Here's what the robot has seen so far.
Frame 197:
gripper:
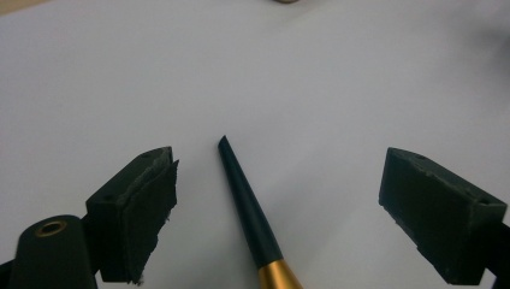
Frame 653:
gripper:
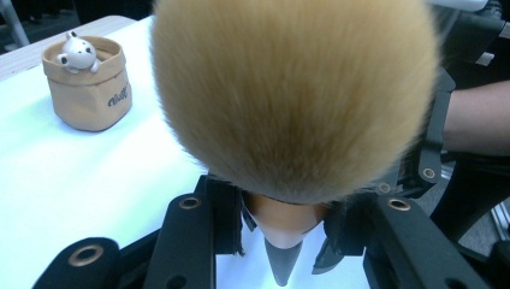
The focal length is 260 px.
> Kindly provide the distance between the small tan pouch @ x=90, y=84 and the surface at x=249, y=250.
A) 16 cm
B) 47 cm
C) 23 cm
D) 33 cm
C
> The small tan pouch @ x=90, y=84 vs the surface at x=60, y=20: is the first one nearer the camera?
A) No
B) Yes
B
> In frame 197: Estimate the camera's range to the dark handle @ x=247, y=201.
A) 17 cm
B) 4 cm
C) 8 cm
A
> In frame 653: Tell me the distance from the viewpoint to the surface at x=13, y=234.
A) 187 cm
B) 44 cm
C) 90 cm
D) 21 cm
D
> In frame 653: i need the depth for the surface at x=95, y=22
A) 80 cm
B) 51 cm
B
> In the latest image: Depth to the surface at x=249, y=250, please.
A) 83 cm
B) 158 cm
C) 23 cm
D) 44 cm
C
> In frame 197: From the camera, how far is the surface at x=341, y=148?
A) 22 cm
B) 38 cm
A
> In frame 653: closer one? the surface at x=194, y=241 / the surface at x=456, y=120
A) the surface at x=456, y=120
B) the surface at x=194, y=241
B
